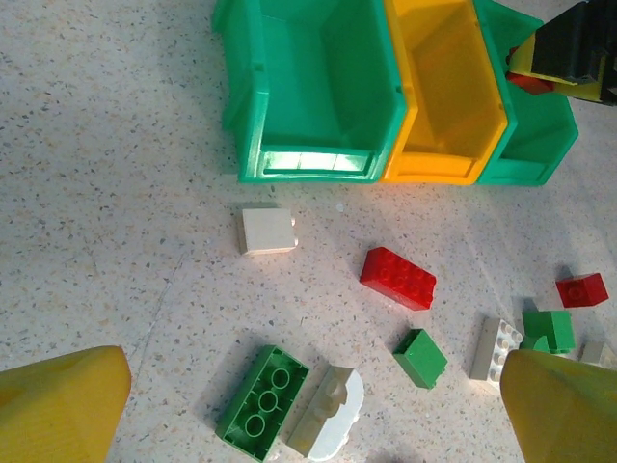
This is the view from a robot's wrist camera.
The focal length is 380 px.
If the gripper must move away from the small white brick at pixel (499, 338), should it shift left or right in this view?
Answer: left
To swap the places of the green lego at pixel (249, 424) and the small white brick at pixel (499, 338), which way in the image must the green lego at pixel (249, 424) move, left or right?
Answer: right
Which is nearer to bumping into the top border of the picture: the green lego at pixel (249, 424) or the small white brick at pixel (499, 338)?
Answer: the small white brick
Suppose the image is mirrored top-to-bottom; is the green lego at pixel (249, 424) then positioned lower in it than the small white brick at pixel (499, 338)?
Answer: no
